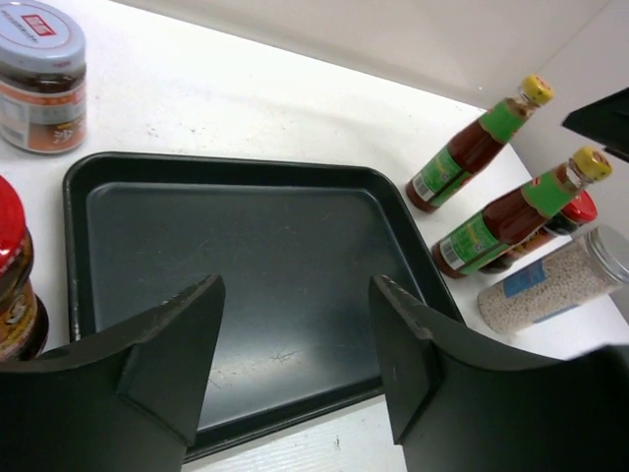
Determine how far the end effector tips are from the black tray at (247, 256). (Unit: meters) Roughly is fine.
0.20 meters.
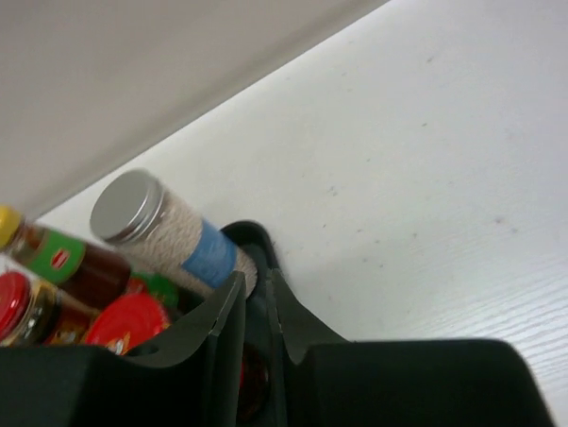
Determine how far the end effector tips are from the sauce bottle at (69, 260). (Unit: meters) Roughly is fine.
0.20 meters.
